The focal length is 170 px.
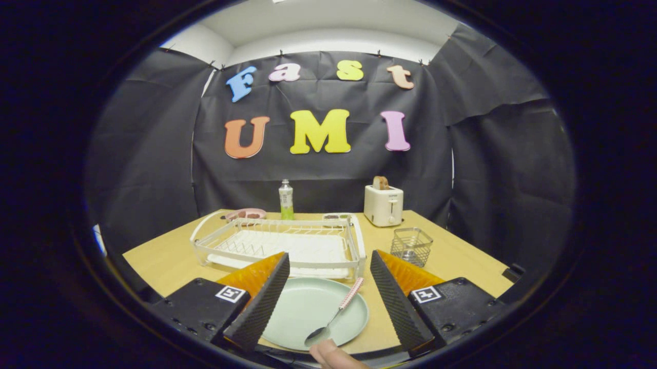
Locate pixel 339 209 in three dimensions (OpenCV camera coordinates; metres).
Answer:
(0.035, 0.134, 0.906)

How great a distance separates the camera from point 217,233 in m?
0.367

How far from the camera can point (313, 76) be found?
854 millimetres

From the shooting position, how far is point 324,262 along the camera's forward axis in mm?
269

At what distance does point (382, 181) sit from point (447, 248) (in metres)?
0.430

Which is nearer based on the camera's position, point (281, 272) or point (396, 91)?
point (281, 272)

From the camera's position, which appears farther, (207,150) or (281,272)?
(207,150)

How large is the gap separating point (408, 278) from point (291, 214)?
635 millimetres

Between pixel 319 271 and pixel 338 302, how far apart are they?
0.322 ft

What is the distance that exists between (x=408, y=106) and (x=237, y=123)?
1.106 m

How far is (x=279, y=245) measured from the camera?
43.5 cm

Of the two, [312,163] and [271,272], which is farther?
[312,163]

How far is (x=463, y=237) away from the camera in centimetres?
74.2

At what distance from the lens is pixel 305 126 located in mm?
880

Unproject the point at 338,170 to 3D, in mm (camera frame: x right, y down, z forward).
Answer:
(29, -115, 898)

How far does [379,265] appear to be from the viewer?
118 millimetres

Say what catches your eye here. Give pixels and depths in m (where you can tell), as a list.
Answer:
- pink dish [246,213]: 0.734 m
- green label [286,200]: 0.658 m
- spoon [333,314]
- dish rack [280,244]: 0.444 m
- wooden table [165,262]
- small wire basket [411,247]

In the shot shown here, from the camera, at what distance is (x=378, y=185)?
70.8 centimetres
